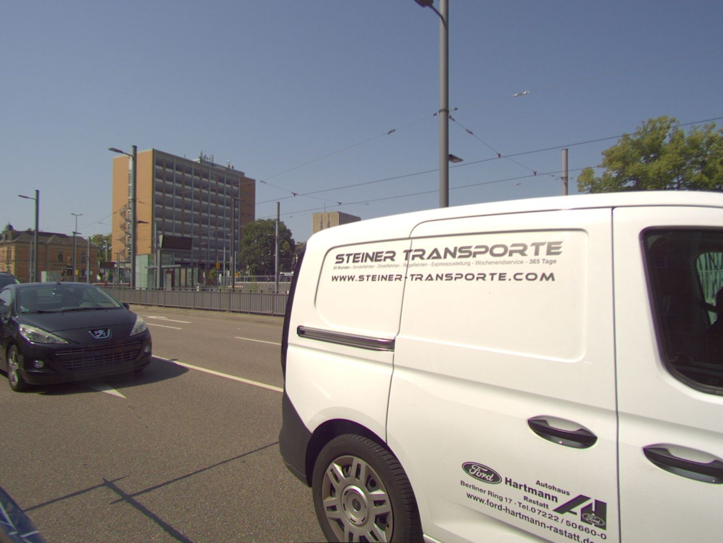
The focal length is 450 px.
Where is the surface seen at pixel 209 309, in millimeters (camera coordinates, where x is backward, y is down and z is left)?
(-19120, 1571, 6476)

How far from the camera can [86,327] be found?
5.93 m

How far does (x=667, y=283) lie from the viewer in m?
1.49

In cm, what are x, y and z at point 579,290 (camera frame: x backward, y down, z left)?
(-159, 6, -76)

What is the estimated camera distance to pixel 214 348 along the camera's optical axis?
9.81 metres

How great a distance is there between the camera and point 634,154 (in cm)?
163

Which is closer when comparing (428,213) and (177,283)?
(428,213)

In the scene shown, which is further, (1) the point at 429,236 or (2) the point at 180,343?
(2) the point at 180,343

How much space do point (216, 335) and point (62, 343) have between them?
6.57 m

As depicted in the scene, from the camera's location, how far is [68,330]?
5.83m

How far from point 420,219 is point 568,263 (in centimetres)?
74

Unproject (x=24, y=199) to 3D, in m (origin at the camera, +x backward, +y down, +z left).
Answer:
(-37.49, -5.91, 28.54)

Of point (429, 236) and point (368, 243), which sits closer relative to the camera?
point (429, 236)

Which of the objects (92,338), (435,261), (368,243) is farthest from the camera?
(92,338)

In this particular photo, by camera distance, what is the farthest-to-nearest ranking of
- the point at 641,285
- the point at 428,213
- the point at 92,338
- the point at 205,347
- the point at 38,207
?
the point at 38,207 → the point at 205,347 → the point at 92,338 → the point at 428,213 → the point at 641,285

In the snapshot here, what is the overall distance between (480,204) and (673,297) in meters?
0.81

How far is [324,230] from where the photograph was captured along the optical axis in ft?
8.77

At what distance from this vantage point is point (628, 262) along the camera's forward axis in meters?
1.59

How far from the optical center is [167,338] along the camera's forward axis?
11.3m

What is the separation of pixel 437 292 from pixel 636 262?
734 millimetres

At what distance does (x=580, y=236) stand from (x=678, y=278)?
34 cm

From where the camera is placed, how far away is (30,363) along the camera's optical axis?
553 cm

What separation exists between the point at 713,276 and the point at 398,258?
4.03 feet
